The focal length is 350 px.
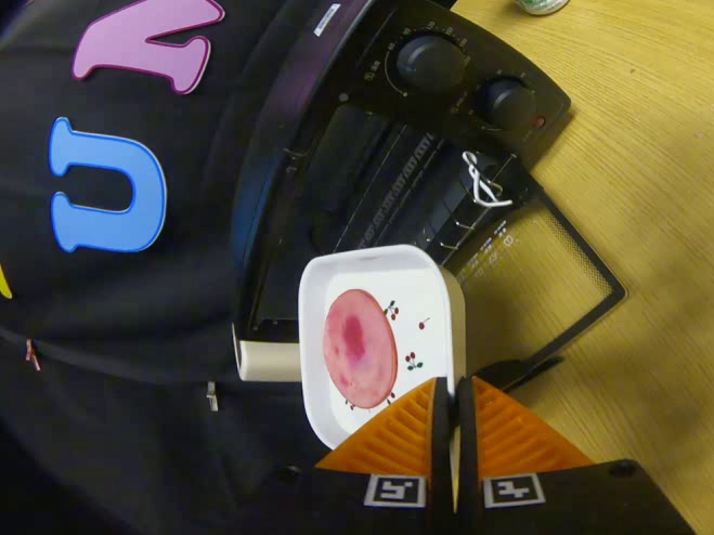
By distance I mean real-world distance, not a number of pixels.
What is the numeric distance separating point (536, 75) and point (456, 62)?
0.073 meters

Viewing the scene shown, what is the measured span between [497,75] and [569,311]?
0.202 m

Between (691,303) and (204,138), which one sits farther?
(204,138)

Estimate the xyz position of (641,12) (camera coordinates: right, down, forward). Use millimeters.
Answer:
(214, -248, 144)

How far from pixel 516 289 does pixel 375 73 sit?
0.224m

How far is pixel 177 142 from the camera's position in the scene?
564 mm

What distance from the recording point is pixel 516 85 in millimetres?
177

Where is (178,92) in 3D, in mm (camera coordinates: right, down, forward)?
(-345, -325, 496)

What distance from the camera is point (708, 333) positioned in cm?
13.5

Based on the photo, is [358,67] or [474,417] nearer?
[474,417]

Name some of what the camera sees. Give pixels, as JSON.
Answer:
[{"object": "open toaster oven", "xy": [397, 139]}, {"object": "pink food slice", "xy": [361, 349]}]

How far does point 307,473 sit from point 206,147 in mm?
655

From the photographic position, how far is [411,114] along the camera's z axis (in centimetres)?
18.9

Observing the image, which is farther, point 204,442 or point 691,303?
point 204,442

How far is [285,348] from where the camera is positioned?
58.2 cm

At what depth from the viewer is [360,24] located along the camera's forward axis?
0.140m

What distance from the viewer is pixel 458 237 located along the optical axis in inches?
10.97

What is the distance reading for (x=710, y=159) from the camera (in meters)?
0.129
